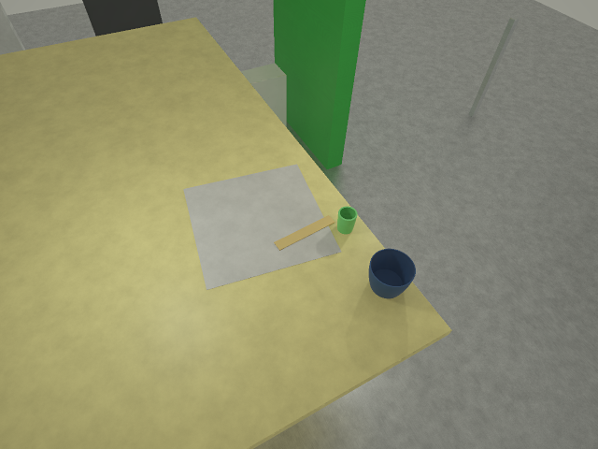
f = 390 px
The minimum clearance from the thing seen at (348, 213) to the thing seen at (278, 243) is 11 millimeters.
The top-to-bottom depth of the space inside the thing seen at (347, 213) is 66 millimeters.
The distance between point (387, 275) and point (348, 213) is 218 millimeters.
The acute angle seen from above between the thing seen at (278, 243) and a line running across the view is 33 degrees.
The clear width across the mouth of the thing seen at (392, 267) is 112 millimeters.
